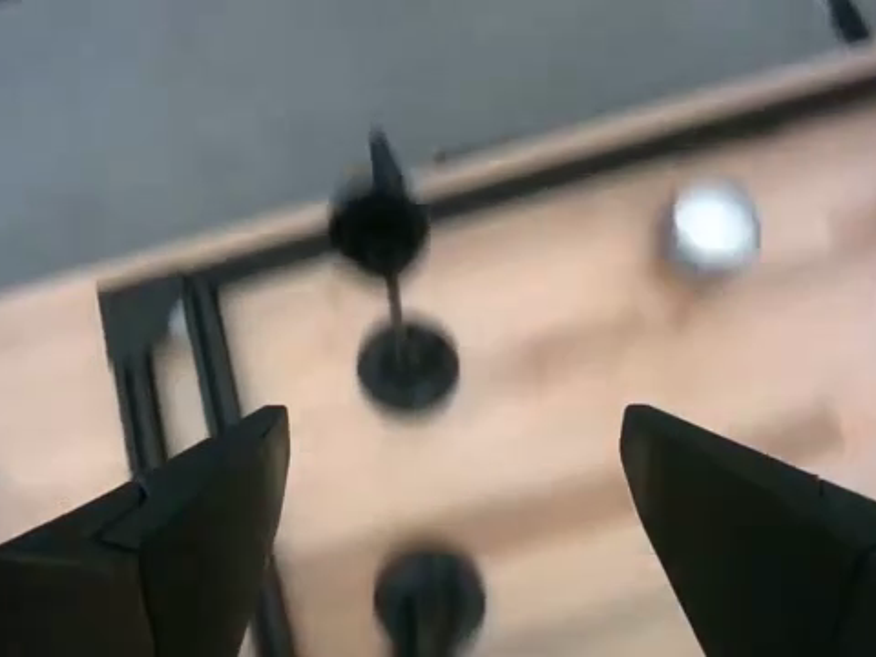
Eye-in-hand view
Straight-line range from the fingertips to the black frame rail: 13.8 inches.
